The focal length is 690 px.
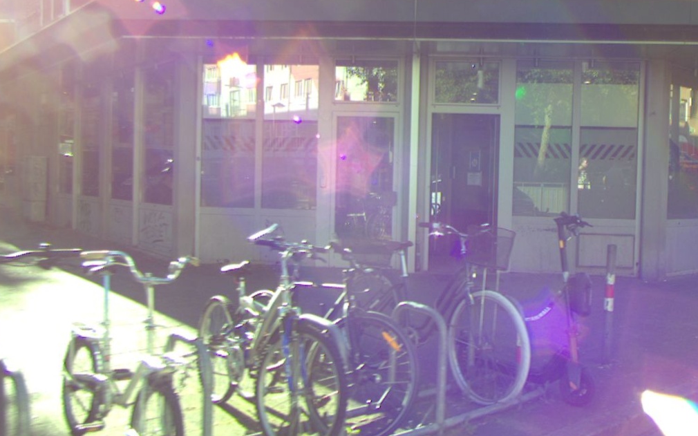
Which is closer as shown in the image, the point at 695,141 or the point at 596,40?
the point at 596,40

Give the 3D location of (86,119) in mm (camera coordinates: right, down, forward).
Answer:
(-5234, -1907, 14019)

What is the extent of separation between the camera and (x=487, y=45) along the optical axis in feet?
30.3

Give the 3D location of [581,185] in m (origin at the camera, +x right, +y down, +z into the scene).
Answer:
(3.25, -0.44, 9.40)

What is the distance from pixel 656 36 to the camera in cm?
818

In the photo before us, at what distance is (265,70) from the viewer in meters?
11.3

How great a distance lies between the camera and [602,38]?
826cm

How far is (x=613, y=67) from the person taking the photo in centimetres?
980

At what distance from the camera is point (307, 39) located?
351 inches

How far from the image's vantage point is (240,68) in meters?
11.2

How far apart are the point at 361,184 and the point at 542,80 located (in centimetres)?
330

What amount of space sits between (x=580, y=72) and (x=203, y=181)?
6024mm

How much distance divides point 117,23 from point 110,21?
0.65 feet

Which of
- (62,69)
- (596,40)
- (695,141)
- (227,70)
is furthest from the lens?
(62,69)

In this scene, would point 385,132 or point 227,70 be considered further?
point 227,70

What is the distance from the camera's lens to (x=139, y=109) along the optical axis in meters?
11.4

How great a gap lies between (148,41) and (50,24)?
261cm

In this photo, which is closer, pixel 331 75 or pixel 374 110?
pixel 374 110

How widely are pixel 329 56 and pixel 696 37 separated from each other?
15.8 feet

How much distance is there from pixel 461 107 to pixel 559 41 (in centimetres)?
163

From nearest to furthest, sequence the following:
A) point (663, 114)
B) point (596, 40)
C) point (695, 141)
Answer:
point (596, 40) → point (663, 114) → point (695, 141)

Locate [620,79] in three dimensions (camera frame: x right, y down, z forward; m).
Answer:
(3.79, -1.86, 9.27)

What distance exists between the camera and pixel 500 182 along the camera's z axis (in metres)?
9.56
